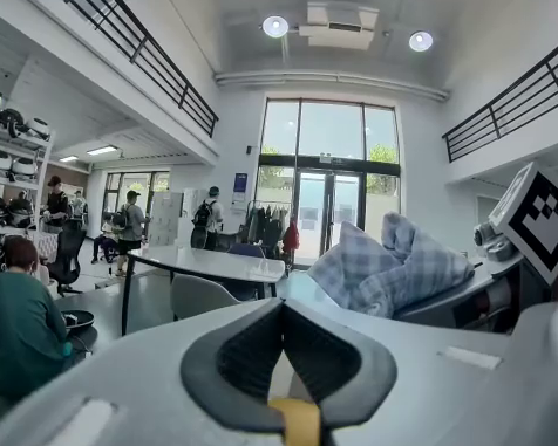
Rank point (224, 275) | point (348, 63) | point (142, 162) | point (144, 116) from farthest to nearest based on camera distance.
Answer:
point (142, 162)
point (348, 63)
point (144, 116)
point (224, 275)

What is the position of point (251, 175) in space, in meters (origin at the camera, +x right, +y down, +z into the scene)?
(-0.622, -1.084, 3.874)

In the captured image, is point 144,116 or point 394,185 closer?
point 144,116

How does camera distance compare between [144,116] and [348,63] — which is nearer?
[144,116]

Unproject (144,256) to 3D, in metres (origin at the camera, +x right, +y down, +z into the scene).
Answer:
(-0.908, 0.239, 1.029)

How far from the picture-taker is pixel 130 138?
297.6 centimetres

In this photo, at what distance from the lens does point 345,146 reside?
12.928ft

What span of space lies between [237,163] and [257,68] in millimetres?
2600

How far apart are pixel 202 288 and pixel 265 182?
11.935 feet

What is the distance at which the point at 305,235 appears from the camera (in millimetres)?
3997

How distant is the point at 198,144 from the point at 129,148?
2.192 meters

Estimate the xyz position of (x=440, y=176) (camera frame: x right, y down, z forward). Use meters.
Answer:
(3.921, -1.098, 3.338)

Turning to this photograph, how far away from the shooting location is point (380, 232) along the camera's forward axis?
3.812 m

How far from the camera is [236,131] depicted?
12.968 feet

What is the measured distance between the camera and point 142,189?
4.628 m

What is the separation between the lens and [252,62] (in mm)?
3603

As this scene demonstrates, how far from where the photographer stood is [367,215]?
12.667 ft

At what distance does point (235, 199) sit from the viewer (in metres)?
3.888

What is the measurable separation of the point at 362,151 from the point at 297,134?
65.86 inches

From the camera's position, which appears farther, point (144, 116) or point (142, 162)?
point (142, 162)

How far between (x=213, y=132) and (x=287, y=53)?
8.877ft

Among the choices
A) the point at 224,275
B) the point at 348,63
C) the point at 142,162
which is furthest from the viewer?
the point at 142,162

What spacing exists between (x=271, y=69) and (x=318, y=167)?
280.4cm
